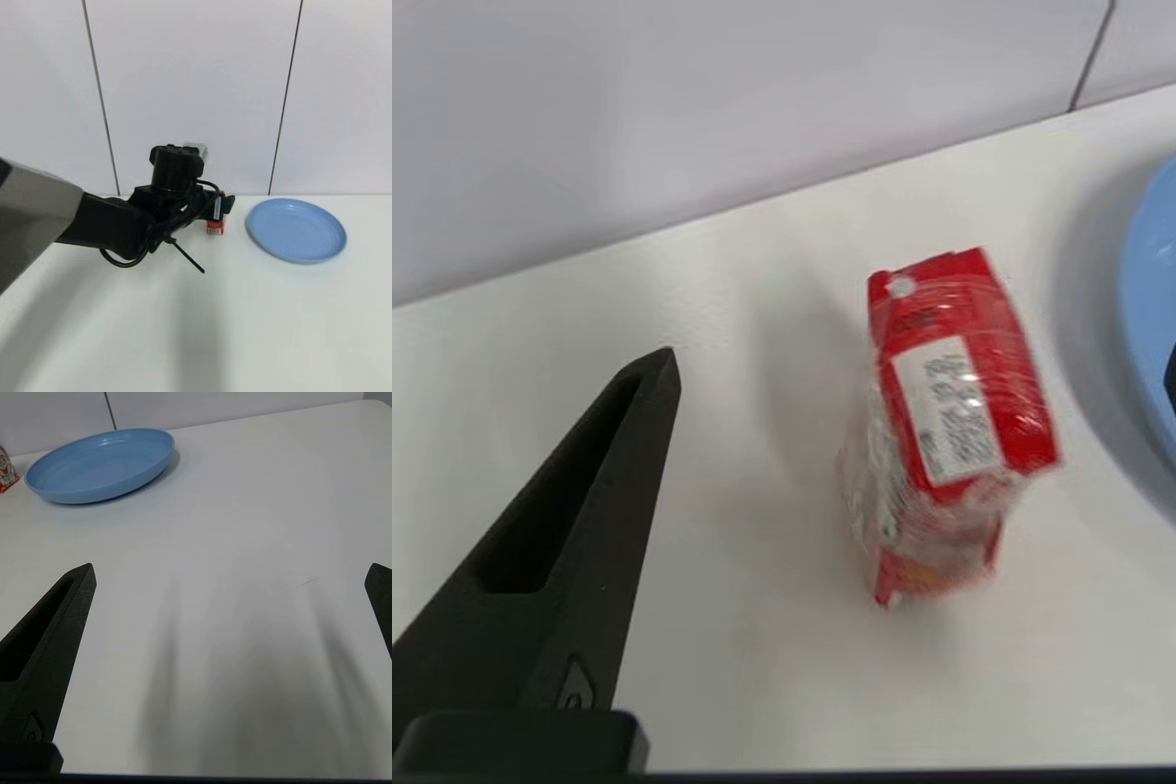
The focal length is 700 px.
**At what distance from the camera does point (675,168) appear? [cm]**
24.2

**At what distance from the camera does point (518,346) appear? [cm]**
23.8

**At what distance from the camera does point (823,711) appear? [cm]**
18.0

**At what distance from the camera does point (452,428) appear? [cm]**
22.4

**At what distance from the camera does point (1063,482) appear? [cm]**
20.9

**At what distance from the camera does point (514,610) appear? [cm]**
7.6

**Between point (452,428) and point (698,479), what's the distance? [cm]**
7.6

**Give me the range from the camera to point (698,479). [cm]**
21.3

